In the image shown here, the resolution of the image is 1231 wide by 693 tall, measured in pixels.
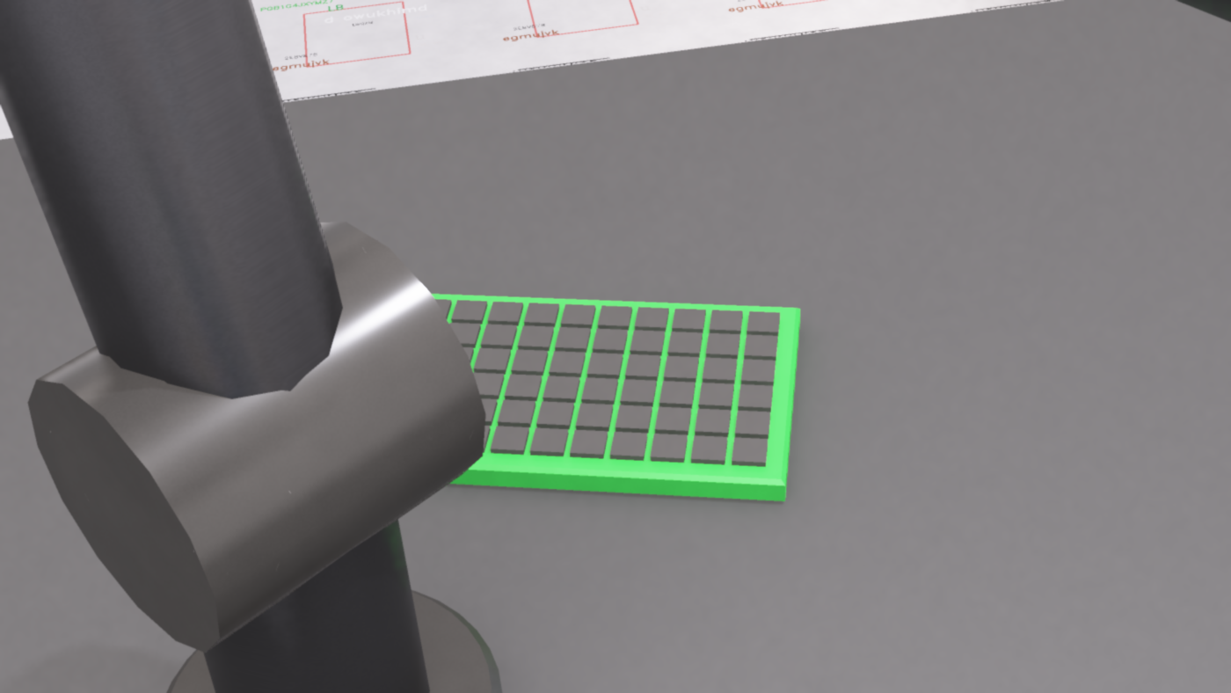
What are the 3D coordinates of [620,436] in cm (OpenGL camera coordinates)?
(0.2, -4.3, -86.3)

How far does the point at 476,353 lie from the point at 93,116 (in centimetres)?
41.0

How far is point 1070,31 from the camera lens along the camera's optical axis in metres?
1.155

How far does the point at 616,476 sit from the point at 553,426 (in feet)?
0.146

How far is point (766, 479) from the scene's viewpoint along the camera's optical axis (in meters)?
0.840

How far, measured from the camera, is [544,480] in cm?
85.6

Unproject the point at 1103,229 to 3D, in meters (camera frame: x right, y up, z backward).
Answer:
(0.266, 0.063, -0.994)

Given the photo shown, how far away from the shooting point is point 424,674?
2.350 ft

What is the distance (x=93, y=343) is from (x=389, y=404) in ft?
1.372

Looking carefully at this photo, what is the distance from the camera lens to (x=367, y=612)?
651 mm

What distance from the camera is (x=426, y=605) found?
76.3cm

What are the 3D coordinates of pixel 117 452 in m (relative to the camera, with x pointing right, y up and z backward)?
(-0.155, -0.033, -0.569)

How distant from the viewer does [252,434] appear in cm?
57.5

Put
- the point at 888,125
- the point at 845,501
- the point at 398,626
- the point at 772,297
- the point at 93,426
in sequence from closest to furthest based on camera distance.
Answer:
the point at 93,426
the point at 398,626
the point at 845,501
the point at 772,297
the point at 888,125

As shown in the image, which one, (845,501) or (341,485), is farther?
(845,501)

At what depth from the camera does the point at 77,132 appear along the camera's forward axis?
0.526 m

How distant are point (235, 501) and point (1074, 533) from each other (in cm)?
41.4

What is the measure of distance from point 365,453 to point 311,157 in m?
0.525

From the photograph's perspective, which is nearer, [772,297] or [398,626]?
[398,626]

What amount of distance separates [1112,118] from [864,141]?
0.148 meters

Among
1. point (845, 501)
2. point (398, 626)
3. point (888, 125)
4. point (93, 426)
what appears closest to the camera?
point (93, 426)

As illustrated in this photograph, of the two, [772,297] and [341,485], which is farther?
[772,297]

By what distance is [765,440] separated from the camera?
0.855 m
